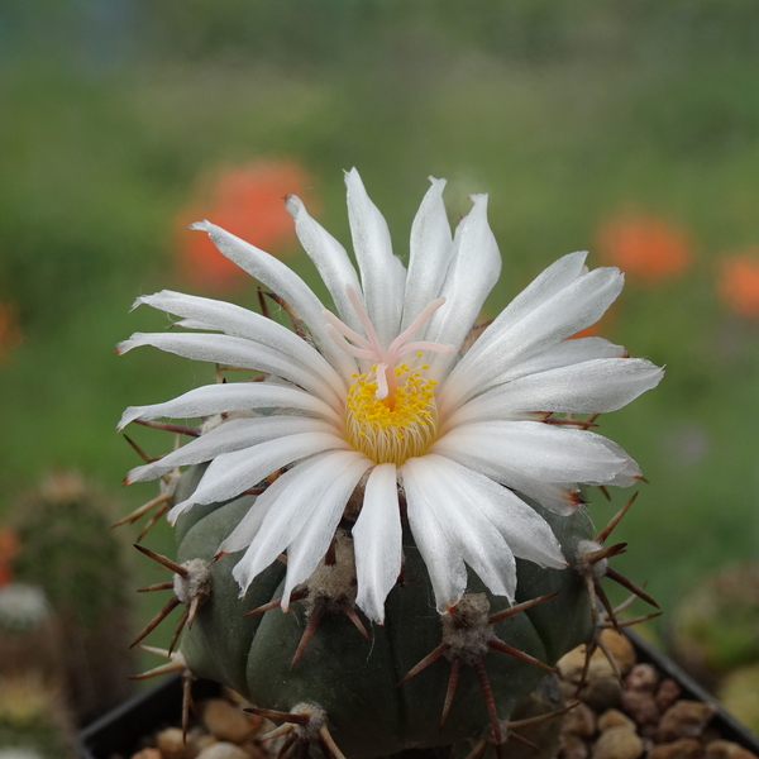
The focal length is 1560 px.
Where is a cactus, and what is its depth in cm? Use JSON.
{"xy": [392, 485], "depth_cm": 17.0}
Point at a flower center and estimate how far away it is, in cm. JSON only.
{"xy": [388, 390], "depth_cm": 18.3}
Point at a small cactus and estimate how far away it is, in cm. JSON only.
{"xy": [80, 587], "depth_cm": 27.7}
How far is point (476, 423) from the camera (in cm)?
17.9
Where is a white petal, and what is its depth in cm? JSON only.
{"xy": [235, 358], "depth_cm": 17.9}
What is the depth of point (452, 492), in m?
0.17
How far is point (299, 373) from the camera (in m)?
0.18
